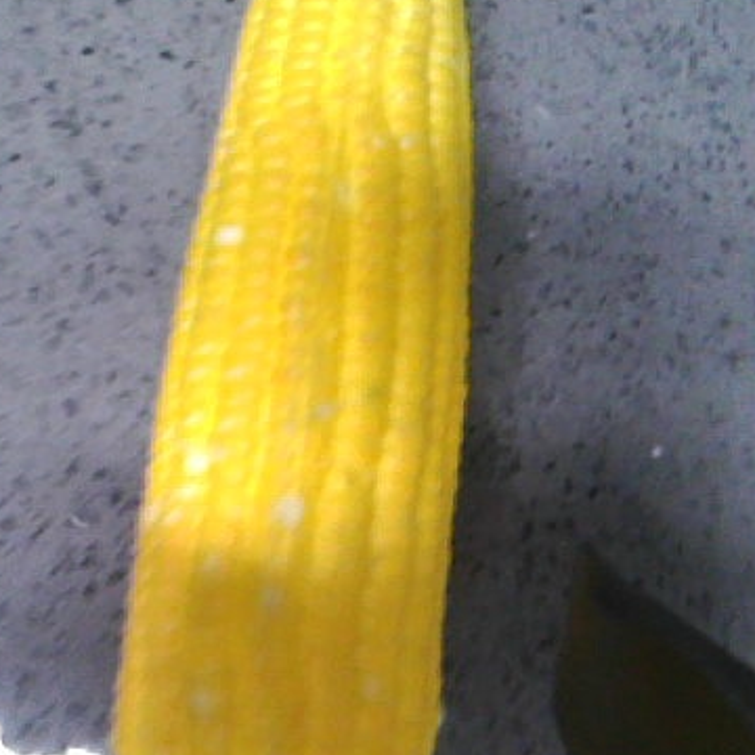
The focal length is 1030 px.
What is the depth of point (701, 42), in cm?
21.5
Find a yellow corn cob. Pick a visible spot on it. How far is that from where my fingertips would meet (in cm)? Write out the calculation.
Where the fingertips would meet: pixel (256, 663), depth ≈ 11.7 cm
Yellow corn cob: pixel (282, 697), depth ≈ 14.8 cm
Forward = object depth - fingertip depth = 14.8 - 11.7 = 3.1 cm
Right of the fingertips ≈ 0.4 cm
Down from the fingertips ≈ 1.3 cm
Total distance = sqrt(forward^2 + right^2 + down^2) = sqrt(3.1^2 + 0.4^2 + 1.3^2) = 3.4 cm
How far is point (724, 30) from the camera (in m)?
0.215
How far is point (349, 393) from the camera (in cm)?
15.6
